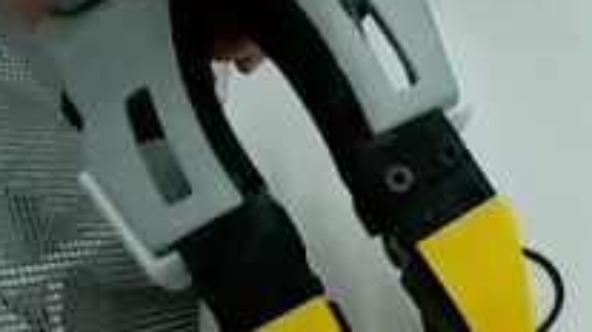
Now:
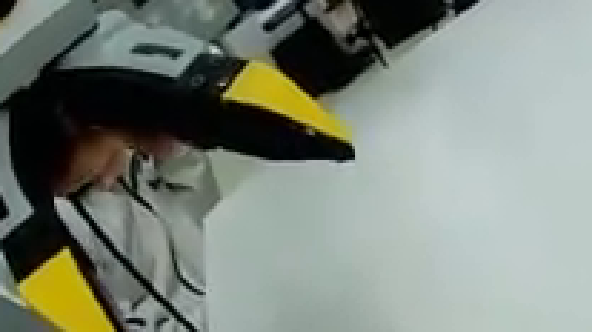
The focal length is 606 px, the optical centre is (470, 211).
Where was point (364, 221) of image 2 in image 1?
hidden
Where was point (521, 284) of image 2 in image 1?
[538, 135]
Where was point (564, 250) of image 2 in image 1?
[582, 123]
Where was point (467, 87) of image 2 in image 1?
out of view
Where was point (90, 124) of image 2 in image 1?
moved
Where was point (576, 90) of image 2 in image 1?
out of view
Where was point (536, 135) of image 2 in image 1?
[583, 38]
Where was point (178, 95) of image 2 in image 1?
moved
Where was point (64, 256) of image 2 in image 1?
moved
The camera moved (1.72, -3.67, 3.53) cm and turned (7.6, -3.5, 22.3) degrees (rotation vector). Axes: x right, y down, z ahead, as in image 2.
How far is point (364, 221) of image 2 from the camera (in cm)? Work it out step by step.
Same point in image 1: hidden, so can't triangulate
Depth ≈ 32.2 cm
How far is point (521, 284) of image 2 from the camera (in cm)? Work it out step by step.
Same point in image 1: (538, 135)
Lens distortion: small
With the camera's turn undone = (538, 135) rotated by (-7.6, 3.5, -22.3) degrees = (555, 186)
Shift in y = 186 − 284 = -98 px
Pixels from centre = 186 − 211 = -25 px
Depth = (focal length × move down − pixels from centre × move ahead) ÷ shift = (606 × (-3.67) − (-25) × 3.53) ÷ (-98) = (-2224.02 − (-88.25)) ÷ (-98) = -2135.77 ÷ (-98) = 21.8 cm
